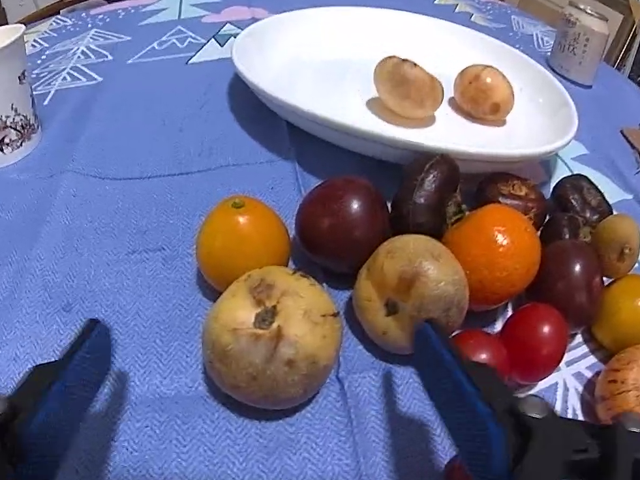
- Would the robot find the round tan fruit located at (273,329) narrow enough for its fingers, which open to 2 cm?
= no
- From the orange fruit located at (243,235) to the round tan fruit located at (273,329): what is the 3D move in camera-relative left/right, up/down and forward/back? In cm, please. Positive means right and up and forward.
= [+1.0, -2.6, -3.0]
